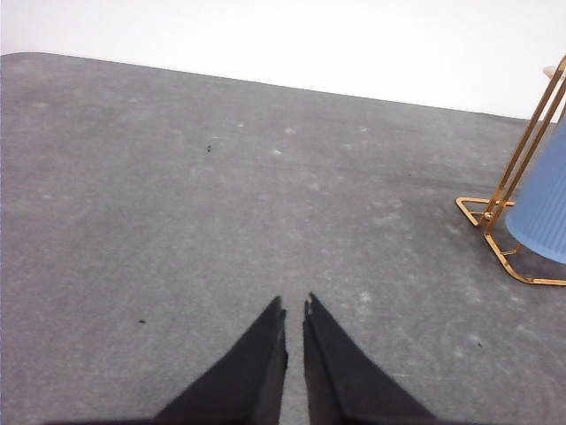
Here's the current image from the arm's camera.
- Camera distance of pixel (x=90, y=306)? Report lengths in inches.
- approx. 9.9 in
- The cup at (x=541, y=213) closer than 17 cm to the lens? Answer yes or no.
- no
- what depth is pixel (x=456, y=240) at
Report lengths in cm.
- approx. 37.7 cm
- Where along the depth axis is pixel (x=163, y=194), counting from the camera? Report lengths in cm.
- approx. 36.7 cm
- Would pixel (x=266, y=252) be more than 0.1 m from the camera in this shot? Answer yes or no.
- yes
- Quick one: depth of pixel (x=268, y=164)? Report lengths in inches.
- approx. 17.7 in
